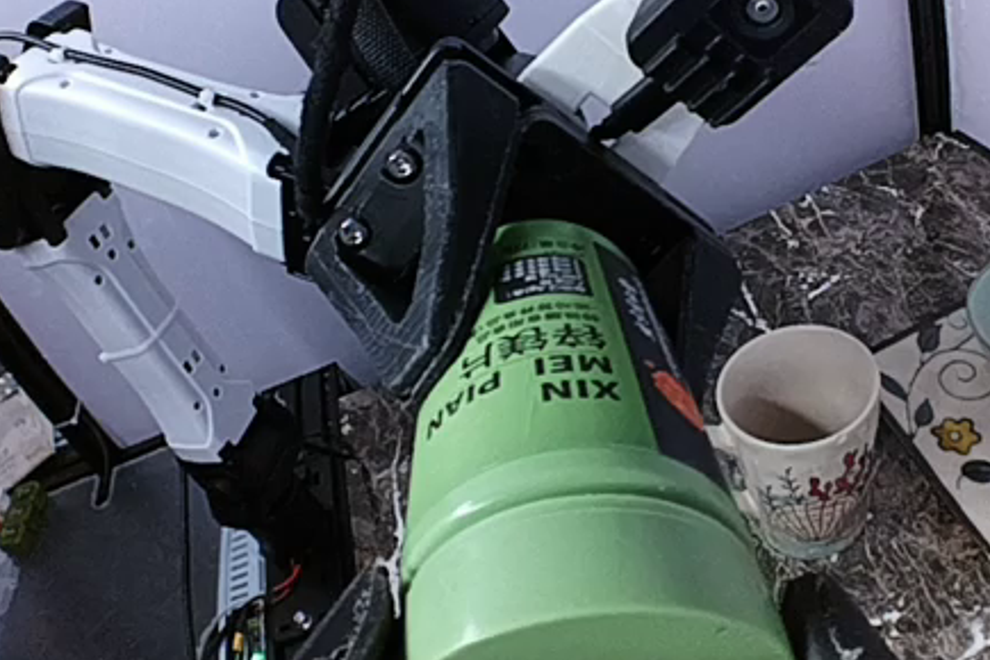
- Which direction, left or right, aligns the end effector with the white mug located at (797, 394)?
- right
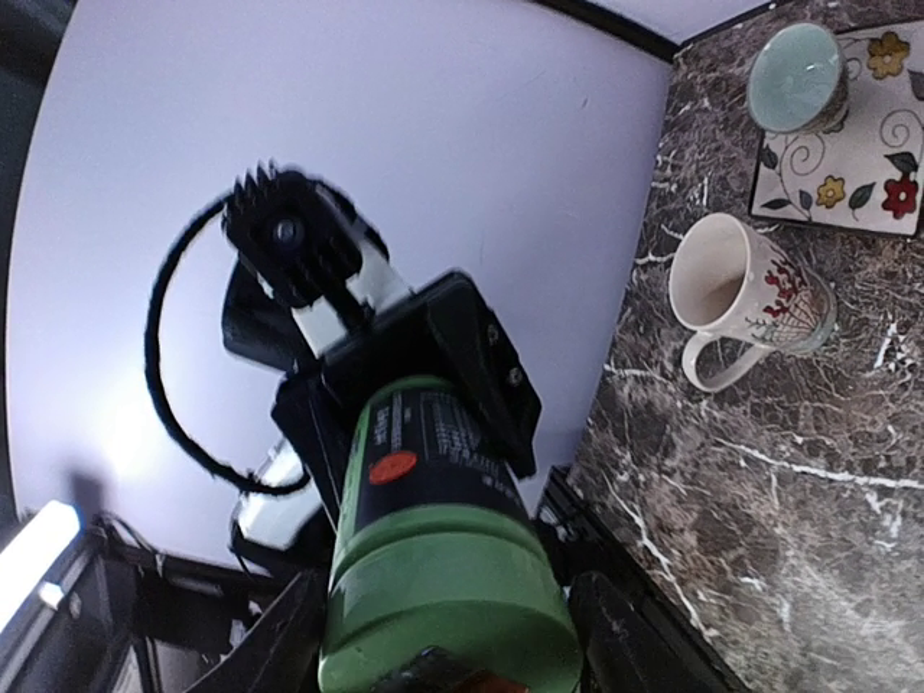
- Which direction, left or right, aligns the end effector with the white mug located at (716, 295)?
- right
